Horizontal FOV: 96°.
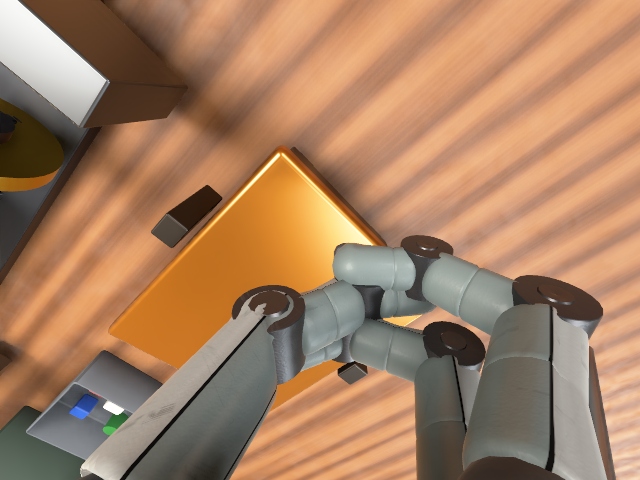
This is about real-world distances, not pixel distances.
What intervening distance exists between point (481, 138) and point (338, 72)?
0.537ft

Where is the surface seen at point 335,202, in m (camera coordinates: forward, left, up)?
(0.191, -0.010, 0.025)

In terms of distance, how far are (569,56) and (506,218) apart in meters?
0.16

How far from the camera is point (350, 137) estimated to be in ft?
1.00

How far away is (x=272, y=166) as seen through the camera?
17.6 centimetres

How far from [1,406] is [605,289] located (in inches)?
39.57

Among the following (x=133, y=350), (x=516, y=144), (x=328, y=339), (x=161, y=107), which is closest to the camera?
(x=328, y=339)

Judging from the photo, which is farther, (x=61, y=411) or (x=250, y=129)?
(x=61, y=411)

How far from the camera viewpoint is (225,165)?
0.32 metres

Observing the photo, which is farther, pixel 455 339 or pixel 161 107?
pixel 161 107

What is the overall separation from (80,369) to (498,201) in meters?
0.68

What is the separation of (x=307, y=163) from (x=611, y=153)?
323 mm

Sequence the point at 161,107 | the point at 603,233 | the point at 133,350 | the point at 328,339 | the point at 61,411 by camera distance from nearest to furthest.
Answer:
the point at 328,339
the point at 161,107
the point at 603,233
the point at 133,350
the point at 61,411

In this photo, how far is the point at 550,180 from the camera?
12.59 inches

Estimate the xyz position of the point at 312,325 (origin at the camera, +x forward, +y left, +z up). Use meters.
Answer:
(0.079, 0.002, -0.024)

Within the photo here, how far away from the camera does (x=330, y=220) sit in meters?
0.20

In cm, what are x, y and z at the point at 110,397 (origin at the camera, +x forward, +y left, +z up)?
(42.0, 30.6, -23.0)

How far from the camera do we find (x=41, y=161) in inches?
10.14

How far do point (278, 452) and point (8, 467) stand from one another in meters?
0.44

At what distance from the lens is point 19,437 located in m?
0.49

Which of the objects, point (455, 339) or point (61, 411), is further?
point (61, 411)

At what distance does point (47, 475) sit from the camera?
489mm

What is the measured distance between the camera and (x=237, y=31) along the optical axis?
0.27 metres
